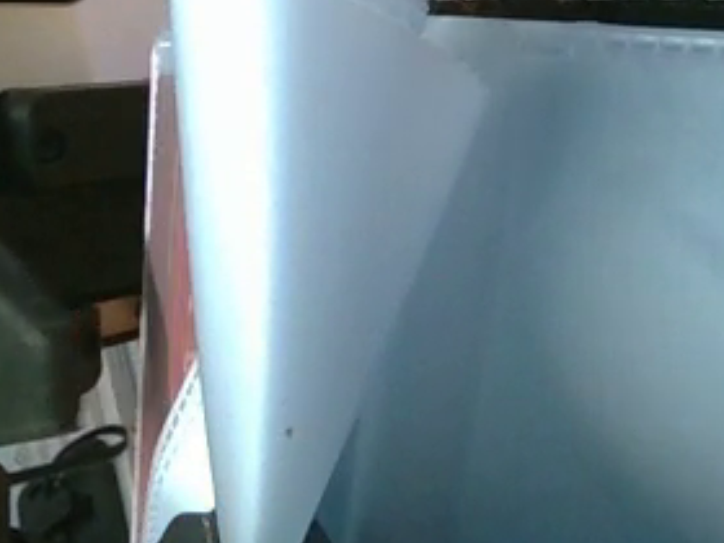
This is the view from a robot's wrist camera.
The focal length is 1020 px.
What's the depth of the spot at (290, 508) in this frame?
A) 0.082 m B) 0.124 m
A)
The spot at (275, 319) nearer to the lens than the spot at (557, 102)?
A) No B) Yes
B)
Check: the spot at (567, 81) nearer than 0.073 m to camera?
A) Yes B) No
B)
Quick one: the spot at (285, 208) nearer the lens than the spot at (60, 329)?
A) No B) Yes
B)
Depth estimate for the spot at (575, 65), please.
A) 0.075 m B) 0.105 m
B)
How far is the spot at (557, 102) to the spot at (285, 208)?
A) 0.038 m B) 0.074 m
A)
